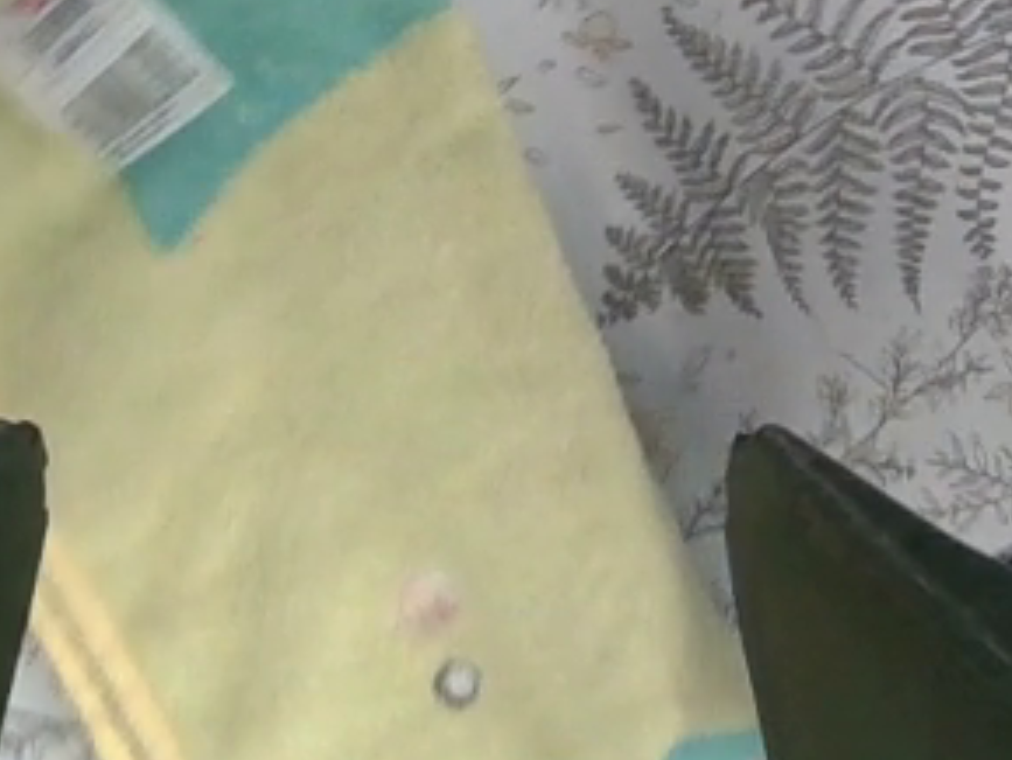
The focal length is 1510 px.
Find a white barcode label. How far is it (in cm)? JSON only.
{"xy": [89, 43], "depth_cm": 28.3}
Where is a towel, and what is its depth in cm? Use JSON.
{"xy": [376, 621], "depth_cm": 31.3}
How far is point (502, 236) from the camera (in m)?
0.314
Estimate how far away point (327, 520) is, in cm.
30.2
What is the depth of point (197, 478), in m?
0.291
